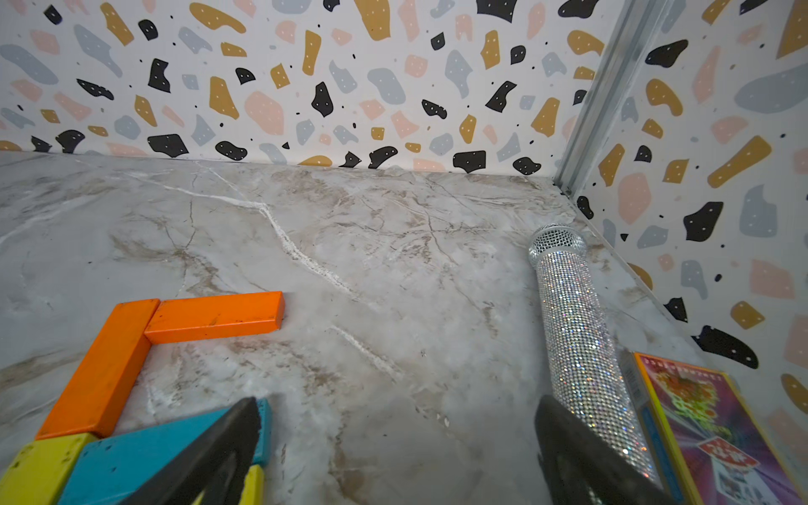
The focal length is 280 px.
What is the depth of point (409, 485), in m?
0.15
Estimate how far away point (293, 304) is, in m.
0.24
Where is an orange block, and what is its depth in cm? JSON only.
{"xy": [88, 407], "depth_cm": 16.0}
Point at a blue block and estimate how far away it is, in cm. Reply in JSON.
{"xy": [119, 461], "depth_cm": 14.3}
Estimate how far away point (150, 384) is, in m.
0.18
